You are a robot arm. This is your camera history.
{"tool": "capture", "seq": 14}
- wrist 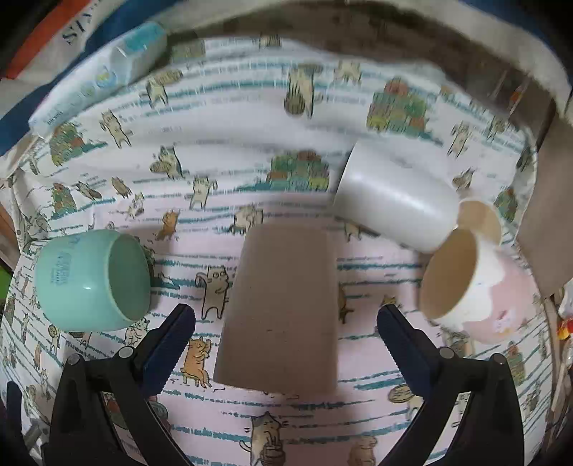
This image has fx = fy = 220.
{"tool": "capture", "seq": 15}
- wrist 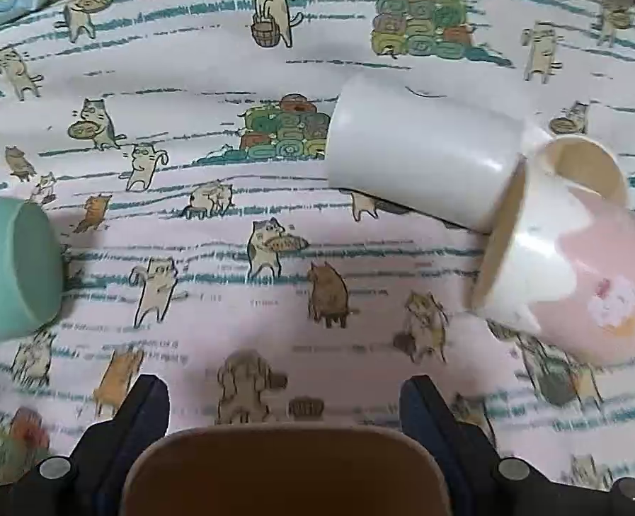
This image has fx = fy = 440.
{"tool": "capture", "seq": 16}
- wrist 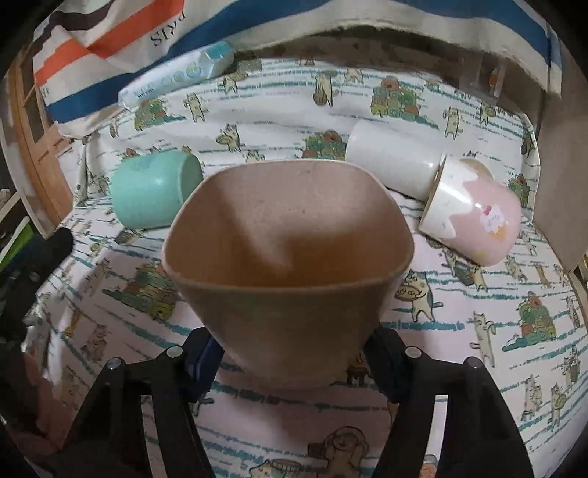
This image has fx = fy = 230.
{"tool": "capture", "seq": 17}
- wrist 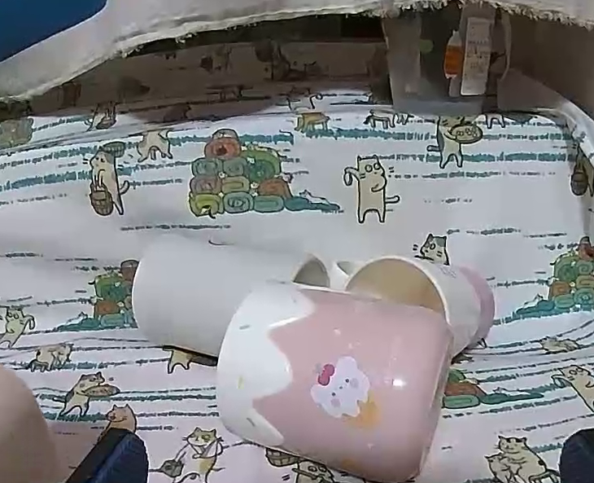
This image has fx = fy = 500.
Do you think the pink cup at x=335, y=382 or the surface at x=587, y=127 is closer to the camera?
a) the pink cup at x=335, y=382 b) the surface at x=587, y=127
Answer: a
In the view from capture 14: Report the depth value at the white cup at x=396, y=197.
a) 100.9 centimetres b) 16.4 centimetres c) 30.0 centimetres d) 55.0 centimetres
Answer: b
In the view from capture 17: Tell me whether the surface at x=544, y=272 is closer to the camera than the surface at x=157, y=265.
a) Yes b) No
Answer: b
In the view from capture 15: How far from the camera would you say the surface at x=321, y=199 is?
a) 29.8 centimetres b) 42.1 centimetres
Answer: a
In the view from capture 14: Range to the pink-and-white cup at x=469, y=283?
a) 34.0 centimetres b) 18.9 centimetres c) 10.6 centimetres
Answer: c
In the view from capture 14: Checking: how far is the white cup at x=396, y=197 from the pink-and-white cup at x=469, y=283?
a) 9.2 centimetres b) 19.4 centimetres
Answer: a
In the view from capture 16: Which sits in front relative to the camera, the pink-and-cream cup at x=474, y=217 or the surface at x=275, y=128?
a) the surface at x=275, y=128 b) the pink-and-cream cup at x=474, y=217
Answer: b
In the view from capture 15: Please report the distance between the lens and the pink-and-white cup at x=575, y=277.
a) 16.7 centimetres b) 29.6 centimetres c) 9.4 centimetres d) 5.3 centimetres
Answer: a
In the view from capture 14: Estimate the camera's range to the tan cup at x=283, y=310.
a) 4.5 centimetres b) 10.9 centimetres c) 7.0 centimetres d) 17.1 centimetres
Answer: b
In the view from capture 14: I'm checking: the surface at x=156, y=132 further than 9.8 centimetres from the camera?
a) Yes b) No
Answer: a
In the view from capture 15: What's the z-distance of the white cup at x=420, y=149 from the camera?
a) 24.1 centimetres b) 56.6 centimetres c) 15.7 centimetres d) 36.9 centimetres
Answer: a
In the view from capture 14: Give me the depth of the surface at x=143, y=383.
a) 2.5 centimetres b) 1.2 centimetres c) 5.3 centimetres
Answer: c
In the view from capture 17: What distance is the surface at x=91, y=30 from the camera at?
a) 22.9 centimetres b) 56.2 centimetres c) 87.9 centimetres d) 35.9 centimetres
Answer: d
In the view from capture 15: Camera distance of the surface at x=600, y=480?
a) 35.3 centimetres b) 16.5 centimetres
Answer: b
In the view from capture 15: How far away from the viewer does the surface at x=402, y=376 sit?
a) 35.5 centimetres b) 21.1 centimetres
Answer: b
